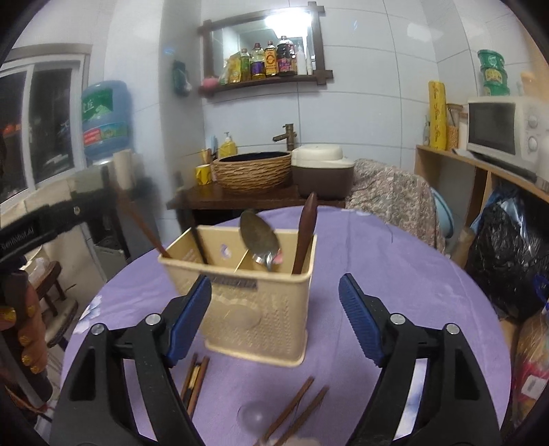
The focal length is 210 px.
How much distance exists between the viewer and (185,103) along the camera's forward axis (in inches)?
37.12

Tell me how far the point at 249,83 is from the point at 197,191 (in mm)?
643

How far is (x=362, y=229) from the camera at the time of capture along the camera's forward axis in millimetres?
480

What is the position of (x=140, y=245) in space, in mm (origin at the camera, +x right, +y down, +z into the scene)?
(-681, 123, 908)

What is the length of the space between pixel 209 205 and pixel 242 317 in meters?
0.726

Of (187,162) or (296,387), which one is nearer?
(296,387)

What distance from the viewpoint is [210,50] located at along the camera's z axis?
927 mm

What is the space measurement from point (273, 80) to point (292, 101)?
0.164 meters

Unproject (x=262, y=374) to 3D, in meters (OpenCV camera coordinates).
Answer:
(-0.015, 0.182, 0.203)

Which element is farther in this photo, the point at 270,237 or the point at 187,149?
the point at 187,149

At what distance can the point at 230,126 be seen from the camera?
1.138 meters

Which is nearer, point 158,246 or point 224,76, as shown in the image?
point 158,246

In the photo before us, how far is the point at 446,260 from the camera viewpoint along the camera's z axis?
0.334 meters

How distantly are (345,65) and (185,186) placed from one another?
43.19 inches

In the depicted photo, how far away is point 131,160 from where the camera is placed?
71.8 centimetres

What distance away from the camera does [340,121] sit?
1.015 metres

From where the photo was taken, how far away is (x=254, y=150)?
3.851 feet

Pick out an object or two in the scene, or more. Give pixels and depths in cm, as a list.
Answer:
- purple tablecloth [394, 274]: 33.2 cm
- metal spoon [258, 240]: 20.8 cm
- brown wooden handle [305, 233]: 19.0 cm
- cream plastic utensil holder [254, 309]: 16.9 cm
